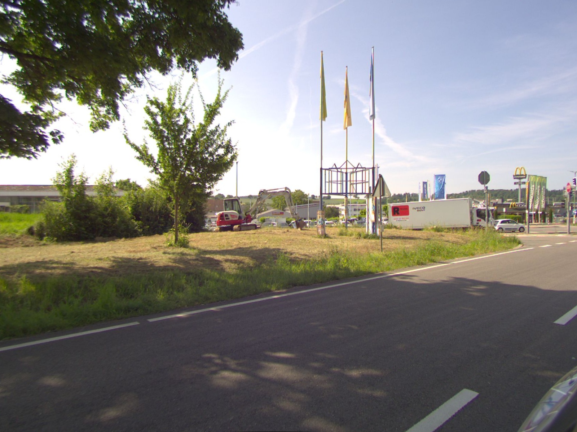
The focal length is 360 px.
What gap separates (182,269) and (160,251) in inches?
125

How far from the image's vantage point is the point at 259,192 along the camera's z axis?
2685 centimetres

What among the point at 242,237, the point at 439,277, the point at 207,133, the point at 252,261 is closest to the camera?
the point at 439,277

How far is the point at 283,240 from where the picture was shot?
1628 cm

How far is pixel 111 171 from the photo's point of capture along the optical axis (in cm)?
2299

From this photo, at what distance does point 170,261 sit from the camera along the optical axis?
10070 millimetres

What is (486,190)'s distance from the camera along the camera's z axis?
25638 millimetres

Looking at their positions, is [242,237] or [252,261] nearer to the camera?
[252,261]

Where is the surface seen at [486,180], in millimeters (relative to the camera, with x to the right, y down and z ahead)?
(13984, -2436, 25864)

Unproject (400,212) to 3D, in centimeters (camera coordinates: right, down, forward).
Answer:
(1101, -30, 3583)

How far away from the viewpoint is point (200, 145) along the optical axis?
41.5ft

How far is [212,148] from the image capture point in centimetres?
1293

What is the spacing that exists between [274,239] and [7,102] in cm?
1164

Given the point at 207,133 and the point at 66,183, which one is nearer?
the point at 207,133

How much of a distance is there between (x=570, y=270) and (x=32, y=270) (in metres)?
13.6

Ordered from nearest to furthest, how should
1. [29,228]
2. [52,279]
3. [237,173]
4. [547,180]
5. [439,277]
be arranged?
[52,279] → [439,277] → [29,228] → [237,173] → [547,180]

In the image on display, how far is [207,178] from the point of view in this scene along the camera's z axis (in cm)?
1416

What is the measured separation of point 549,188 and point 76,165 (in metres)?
82.6

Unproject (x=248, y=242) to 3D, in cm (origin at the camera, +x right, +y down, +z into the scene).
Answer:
(-176, 111, 1557)

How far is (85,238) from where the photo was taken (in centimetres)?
2060

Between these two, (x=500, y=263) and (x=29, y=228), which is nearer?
(x=500, y=263)

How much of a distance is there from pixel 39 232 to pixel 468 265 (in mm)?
20459

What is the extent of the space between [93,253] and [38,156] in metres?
4.00
